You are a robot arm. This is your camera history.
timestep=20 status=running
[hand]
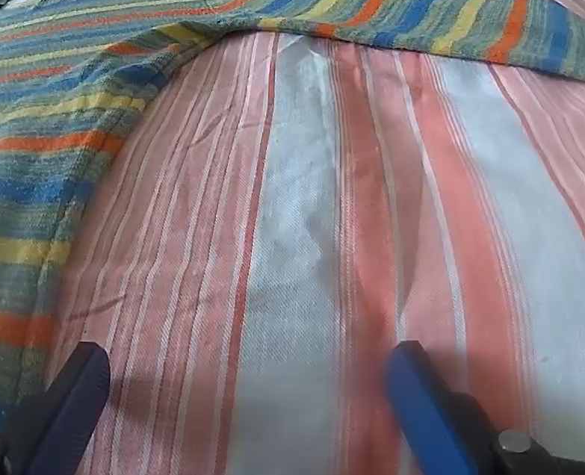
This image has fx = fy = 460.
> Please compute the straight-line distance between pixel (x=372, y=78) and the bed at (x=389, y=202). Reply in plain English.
They're about 83mm apart.
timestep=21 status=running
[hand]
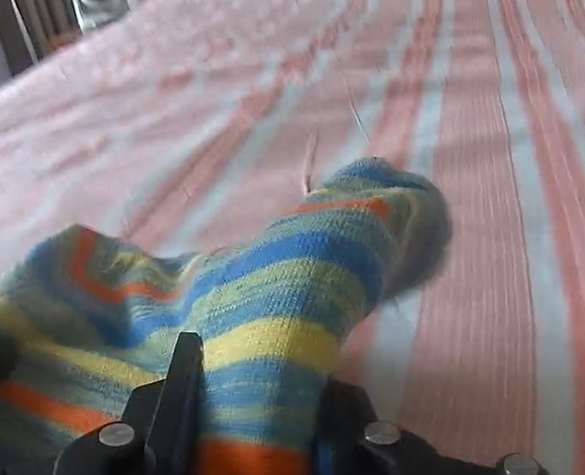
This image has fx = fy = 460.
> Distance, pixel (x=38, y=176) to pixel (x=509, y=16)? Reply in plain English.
roughly 1009mm
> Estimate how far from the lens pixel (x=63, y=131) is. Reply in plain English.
Somewhere near 625mm.
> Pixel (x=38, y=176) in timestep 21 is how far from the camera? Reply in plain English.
The depth is 520mm.
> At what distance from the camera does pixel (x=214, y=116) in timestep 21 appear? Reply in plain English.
The depth is 589mm.
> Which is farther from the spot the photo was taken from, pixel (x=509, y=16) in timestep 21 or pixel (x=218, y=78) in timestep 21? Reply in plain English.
Pixel (x=509, y=16) in timestep 21 is deeper.
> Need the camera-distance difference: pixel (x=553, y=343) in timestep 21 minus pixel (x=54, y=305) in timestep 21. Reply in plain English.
86mm farther.
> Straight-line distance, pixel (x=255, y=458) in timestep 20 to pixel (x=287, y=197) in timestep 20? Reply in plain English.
Somewhere around 88mm.
